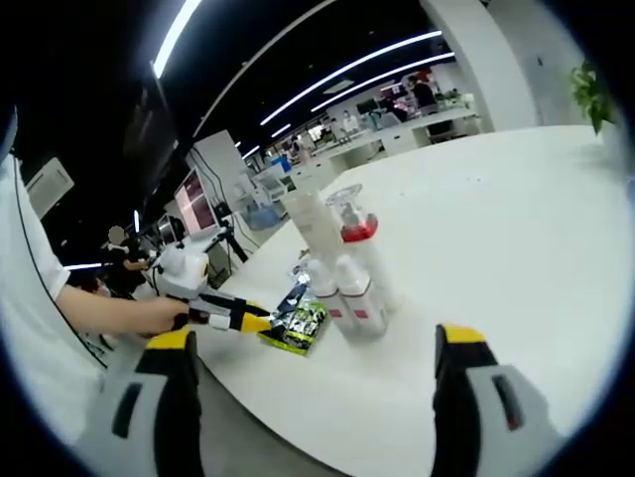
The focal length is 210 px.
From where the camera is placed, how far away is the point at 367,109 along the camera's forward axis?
13.676 feet

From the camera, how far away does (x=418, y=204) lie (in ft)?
1.500

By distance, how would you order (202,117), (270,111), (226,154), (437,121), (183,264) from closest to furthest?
(183,264) → (437,121) → (202,117) → (226,154) → (270,111)

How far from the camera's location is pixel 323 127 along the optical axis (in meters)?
4.872

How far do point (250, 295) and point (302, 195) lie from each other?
13.52 inches

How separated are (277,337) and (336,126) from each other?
17.588 feet

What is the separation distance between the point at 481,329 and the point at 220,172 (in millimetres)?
4731

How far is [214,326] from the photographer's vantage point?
0.269 metres

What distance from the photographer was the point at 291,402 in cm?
19.2

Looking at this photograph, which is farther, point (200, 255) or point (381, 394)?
point (200, 255)

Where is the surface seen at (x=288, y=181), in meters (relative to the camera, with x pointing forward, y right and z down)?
(3.518, -0.476, -0.976)

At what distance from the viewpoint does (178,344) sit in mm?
81

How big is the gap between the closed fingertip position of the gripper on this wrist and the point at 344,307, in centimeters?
9.9

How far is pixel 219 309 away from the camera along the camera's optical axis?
280mm

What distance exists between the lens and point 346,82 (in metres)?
4.115

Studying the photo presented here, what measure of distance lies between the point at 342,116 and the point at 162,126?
5146 millimetres

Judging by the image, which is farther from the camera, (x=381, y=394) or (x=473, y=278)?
(x=473, y=278)

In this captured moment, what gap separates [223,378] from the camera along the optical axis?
26.6 centimetres

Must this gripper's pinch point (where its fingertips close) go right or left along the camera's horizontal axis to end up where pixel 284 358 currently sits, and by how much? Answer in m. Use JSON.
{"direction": "left", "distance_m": 0.057}

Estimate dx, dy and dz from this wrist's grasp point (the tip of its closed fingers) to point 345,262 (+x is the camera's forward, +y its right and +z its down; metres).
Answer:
(0.068, 0.017, -0.031)

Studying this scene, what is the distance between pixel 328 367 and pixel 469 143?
38.47 inches

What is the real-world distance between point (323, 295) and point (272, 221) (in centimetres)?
350.9

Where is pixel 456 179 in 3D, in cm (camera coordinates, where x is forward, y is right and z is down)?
(45.7, 38.6, -15.8)

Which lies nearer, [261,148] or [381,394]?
[381,394]

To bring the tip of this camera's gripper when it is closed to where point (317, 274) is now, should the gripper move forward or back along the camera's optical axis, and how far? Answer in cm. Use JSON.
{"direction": "forward", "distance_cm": 8.5}

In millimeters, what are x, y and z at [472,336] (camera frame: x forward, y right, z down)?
(75, 81, 51)

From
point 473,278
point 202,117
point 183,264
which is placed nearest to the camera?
point 473,278
